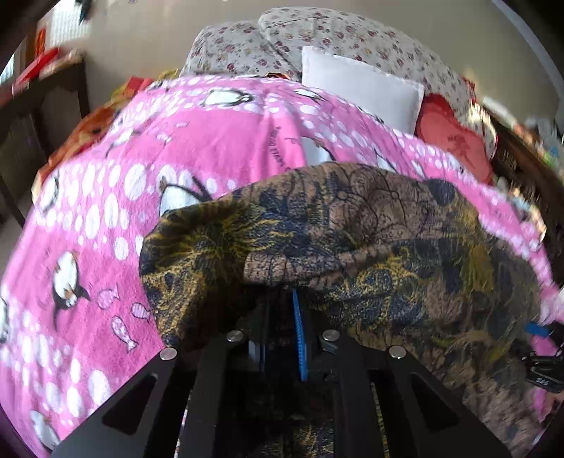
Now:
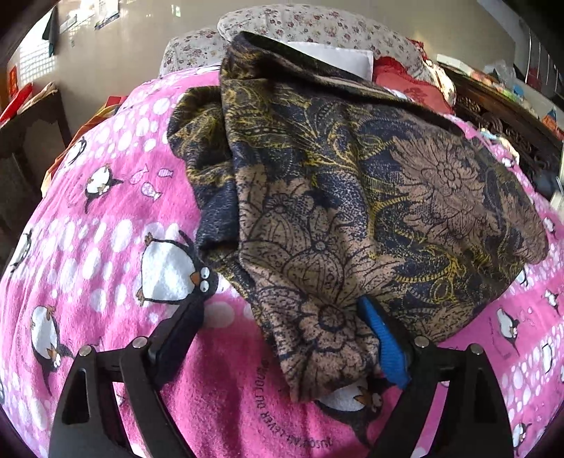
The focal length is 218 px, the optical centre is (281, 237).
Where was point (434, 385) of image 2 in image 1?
on the gripper
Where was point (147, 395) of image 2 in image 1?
on the gripper
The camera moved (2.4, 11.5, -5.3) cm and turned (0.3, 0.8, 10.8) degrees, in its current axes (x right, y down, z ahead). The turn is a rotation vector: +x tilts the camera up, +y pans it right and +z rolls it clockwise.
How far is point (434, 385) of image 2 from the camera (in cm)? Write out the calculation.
Match in image 1: it moves with the camera, so can't triangulate
Depth by eye ≈ 4.5 cm
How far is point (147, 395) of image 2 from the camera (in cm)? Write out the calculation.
Match in image 1: it moves with the camera, so can't triangulate
Depth by eye ≈ 4.2 cm
